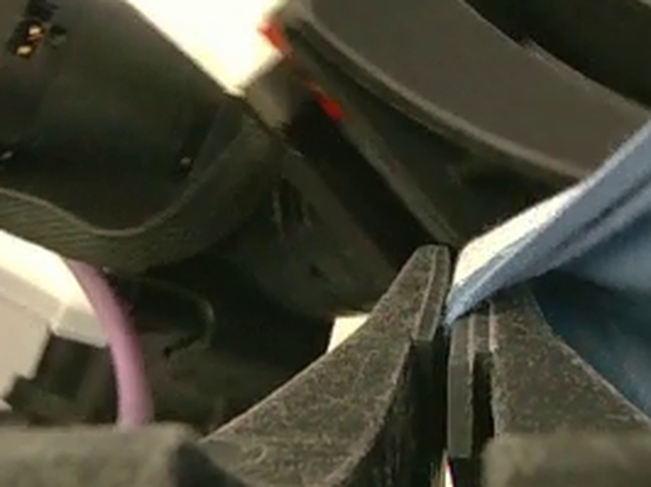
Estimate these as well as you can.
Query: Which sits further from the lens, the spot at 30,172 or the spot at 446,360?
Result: The spot at 30,172.
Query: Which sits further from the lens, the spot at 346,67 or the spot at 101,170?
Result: The spot at 101,170.
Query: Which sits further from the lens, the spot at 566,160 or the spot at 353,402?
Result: The spot at 566,160.
